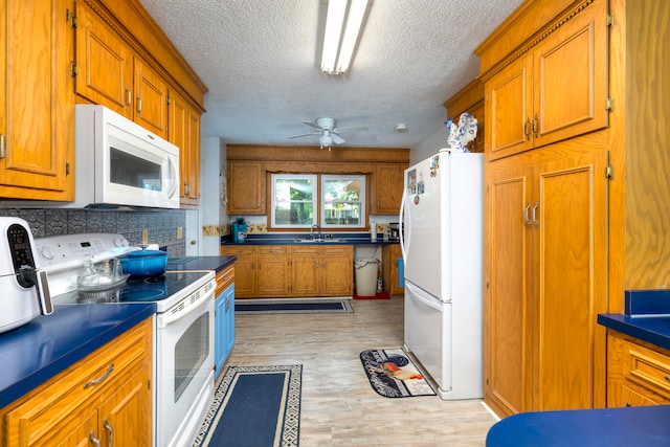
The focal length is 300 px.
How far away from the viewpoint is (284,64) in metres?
2.21

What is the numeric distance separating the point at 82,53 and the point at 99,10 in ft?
0.94

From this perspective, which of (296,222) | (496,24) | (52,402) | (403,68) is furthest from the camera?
(296,222)

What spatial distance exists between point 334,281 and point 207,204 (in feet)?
7.05

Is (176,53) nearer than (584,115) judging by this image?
No

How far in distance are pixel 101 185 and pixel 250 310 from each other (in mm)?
2978

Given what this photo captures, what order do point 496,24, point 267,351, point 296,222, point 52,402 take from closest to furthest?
point 52,402 → point 496,24 → point 267,351 → point 296,222

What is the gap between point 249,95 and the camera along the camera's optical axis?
109 inches

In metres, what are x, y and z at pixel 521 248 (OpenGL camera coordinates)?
(1.02, -0.14, -1.63)

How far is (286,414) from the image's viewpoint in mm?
1886

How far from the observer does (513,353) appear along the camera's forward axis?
1.70 m

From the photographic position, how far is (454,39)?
190 cm

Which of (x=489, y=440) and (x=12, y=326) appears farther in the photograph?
(x=12, y=326)

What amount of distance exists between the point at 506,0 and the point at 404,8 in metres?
0.53

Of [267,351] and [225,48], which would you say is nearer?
[225,48]

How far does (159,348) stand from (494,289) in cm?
186

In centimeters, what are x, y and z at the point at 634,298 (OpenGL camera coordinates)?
(113, -28, -112)

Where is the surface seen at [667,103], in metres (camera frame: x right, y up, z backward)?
(1.28, 0.47, -1.15)

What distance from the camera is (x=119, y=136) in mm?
1387

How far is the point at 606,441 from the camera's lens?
1.59 feet

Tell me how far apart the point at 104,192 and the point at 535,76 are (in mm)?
2145

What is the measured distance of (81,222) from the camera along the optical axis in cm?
165

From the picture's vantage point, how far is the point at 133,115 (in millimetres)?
1675
